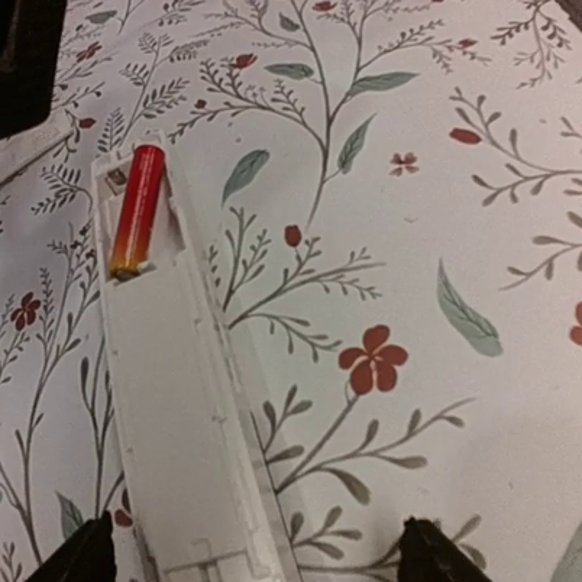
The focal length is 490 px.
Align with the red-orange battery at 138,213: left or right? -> left
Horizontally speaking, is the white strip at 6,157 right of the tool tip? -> no
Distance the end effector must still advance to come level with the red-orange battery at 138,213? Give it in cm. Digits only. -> 7.3
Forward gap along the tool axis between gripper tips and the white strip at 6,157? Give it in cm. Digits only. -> 17.0
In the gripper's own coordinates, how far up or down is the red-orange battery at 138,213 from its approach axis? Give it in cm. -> up by 4.9
